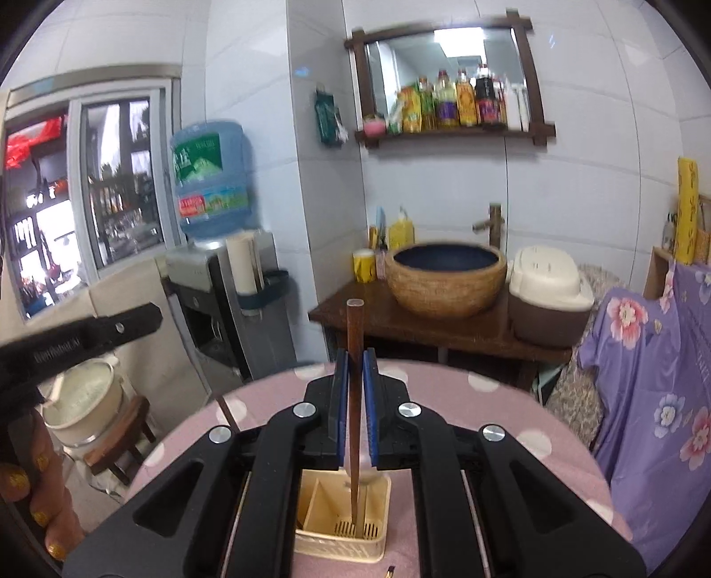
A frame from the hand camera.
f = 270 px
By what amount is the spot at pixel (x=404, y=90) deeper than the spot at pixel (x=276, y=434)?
About 74.8 cm
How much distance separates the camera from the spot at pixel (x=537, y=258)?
About 57.9 cm
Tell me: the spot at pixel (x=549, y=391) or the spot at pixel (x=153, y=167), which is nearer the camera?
The spot at pixel (x=549, y=391)
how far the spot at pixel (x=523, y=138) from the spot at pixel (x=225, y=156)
About 100.6 cm
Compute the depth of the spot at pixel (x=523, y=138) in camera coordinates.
About 72.0 cm
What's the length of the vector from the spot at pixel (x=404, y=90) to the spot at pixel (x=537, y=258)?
About 75.2 cm
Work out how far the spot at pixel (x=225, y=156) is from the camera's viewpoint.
About 71.4 cm
